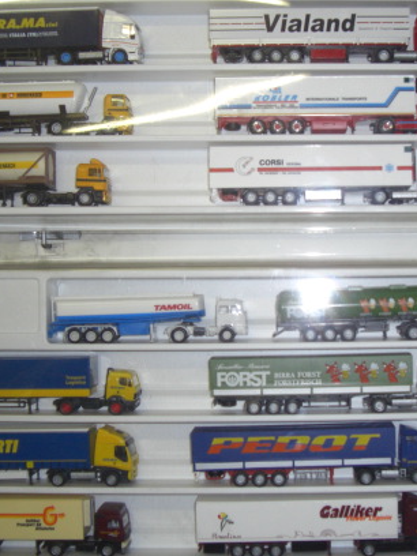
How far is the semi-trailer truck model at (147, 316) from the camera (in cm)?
73.2
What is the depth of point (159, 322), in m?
0.717
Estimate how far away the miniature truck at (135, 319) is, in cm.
73.2
